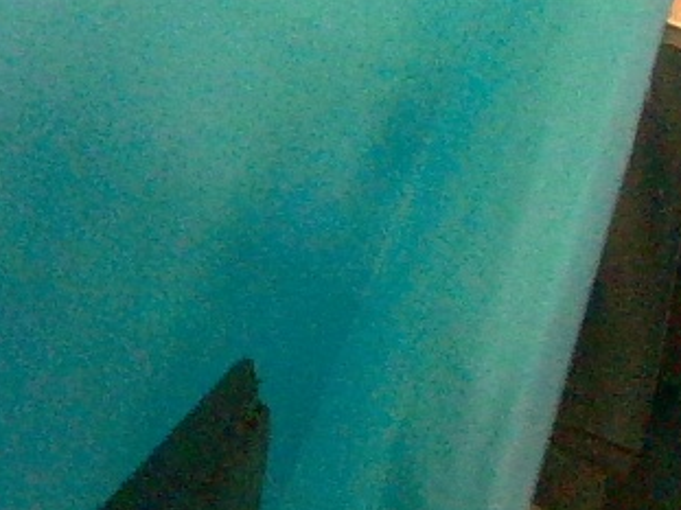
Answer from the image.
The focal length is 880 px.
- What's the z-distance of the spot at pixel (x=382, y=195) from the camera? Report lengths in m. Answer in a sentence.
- In this image, the depth of the spot at pixel (x=382, y=195) is roughly 0.171 m.
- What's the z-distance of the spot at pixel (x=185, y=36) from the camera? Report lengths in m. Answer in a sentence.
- In this image, the depth of the spot at pixel (x=185, y=36) is roughly 0.171 m.
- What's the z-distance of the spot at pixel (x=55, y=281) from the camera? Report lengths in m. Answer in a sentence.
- In this image, the depth of the spot at pixel (x=55, y=281) is roughly 0.161 m.
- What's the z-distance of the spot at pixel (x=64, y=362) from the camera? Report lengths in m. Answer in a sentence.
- In this image, the depth of the spot at pixel (x=64, y=362) is roughly 0.159 m.
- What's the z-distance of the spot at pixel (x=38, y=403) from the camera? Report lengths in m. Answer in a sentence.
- In this image, the depth of the spot at pixel (x=38, y=403) is roughly 0.158 m.
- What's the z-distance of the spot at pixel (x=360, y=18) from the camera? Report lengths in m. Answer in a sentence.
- In this image, the depth of the spot at pixel (x=360, y=18) is roughly 0.175 m.
